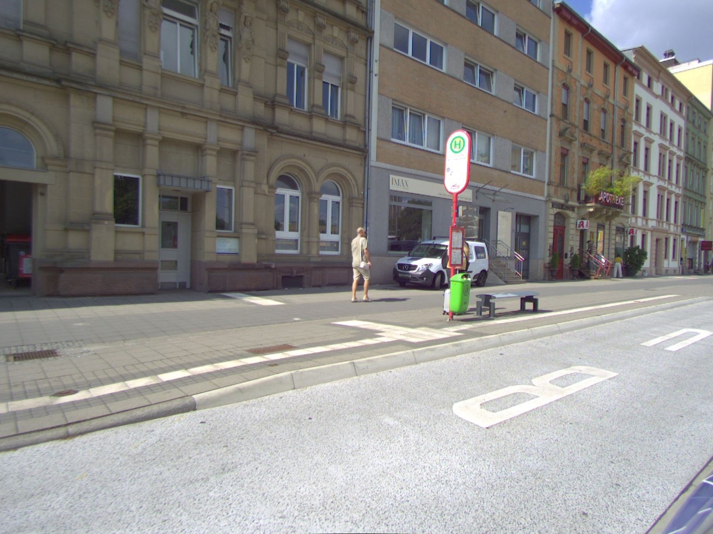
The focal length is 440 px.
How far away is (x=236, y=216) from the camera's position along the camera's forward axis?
513 inches

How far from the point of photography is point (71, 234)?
33.9 ft

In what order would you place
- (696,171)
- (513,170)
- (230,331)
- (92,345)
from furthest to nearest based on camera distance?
(696,171)
(513,170)
(230,331)
(92,345)

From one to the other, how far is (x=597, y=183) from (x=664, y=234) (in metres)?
16.7

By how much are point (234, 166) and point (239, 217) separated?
1.53 meters

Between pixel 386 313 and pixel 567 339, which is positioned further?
pixel 386 313

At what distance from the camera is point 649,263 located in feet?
120

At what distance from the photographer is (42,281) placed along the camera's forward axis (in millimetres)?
10134

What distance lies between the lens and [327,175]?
612 inches

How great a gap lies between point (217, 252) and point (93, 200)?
322cm

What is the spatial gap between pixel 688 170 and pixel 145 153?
50444 mm

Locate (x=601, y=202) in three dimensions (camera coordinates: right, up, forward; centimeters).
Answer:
(1714, 435, 3066)

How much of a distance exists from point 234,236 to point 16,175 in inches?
200

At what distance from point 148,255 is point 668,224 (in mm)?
43133

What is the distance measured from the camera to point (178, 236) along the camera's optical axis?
1290 centimetres

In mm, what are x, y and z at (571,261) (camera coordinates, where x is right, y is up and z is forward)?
(13197, 327, 26990)

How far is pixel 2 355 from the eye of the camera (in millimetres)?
5581

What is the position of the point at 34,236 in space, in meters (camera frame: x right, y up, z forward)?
(-7.60, 0.68, 10.53)

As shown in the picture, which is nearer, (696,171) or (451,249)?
(451,249)

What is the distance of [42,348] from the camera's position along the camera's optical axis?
5982 millimetres

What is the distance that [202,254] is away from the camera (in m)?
12.4

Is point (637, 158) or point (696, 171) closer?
point (637, 158)

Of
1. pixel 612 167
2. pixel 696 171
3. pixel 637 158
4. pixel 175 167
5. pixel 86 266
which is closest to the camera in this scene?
pixel 86 266
